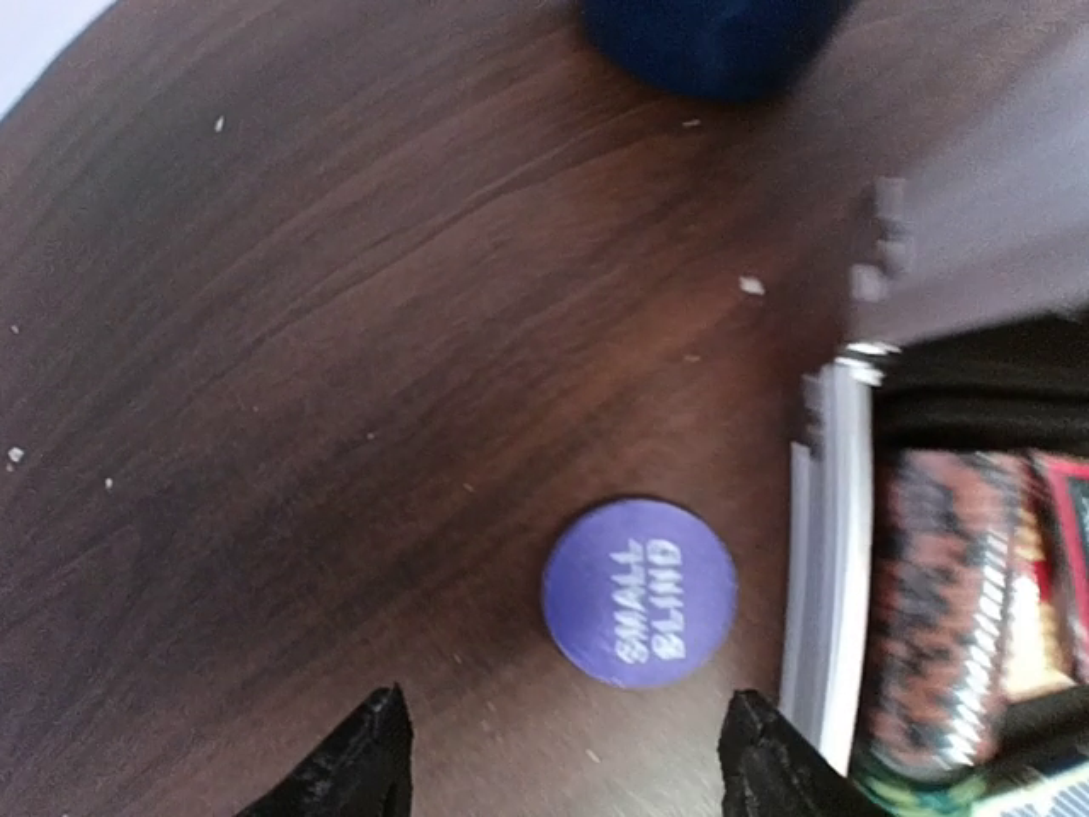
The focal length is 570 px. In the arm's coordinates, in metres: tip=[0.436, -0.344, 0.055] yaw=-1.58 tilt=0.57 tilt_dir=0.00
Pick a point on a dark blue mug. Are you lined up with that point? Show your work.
Dark blue mug: at (720, 50)
Spot straight below the gripper: (566, 664)
Error right in the image ≈ 0.040 m
Error up in the image ≈ 0.154 m
Image right, in the arm's axes = (cos(yaw), sin(yaw)) = (cos(-1.58), sin(-1.58)) = (-0.009, -1.000)
Image up, in the arm's axes = (-sin(yaw), cos(yaw)) = (1.000, -0.009)
Move = error right * image right + error up * image up = 0.040 * (-0.009, -1.000) + 0.154 * (1.000, -0.009) = (0.154, -0.041) m
New position = tip + move = (0.436, -0.344) + (0.154, -0.041) = (0.590, -0.385) m
Distance to move = sqrt(0.154^2 + (-0.041)^2) = 0.159 m
Lined up (within 0.02 m)? 0.159 >= 0.02, so no
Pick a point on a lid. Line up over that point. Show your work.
Lid: at (984, 222)
Spot straight below the gripper: (566, 664)
Error right in the image ≈ 0.061 m
Error up in the image ≈ 0.079 m
Image right, in the arm's axes = (cos(yaw), sin(yaw)) = (cos(-1.58), sin(-1.58)) = (-0.009, -1.000)
Image up, in the arm's axes = (-sin(yaw), cos(yaw)) = (1.000, -0.009)
Move = error right * image right + error up * image up = 0.061 * (-0.009, -1.000) + 0.079 * (1.000, -0.009) = (0.078, -0.062) m
New position = tip + move = (0.436, -0.344) + (0.078, -0.062) = (0.514, -0.406) m
Distance to move = sqrt(0.078^2 + (-0.062)^2) = 0.100 m
Lined up already (within 0.02 m)? 0.100 >= 0.02, so no
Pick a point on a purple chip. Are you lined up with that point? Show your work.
Purple chip: at (640, 582)
Spot straight below the gripper: (566, 664)
Error right in the image ≈ 0.018 m
Error up in the image ≈ 0.021 m
Image right, in the arm's axes = (cos(yaw), sin(yaw)) = (cos(-1.58), sin(-1.58)) = (-0.009, -1.000)
Image up, in the arm's axes = (-sin(yaw), cos(yaw)) = (1.000, -0.009)
Move = error right * image right + error up * image up = 0.018 * (-0.009, -1.000) + 0.021 * (1.000, -0.009) = (0.021, -0.018) m
New position = tip + move = (0.436, -0.344) + (0.021, -0.018) = (0.457, -0.362) m
Distance to move = sqrt(0.021^2 + (-0.018)^2) = 0.028 m
Lined up (within 0.02 m)? 0.028 >= 0.02, so no
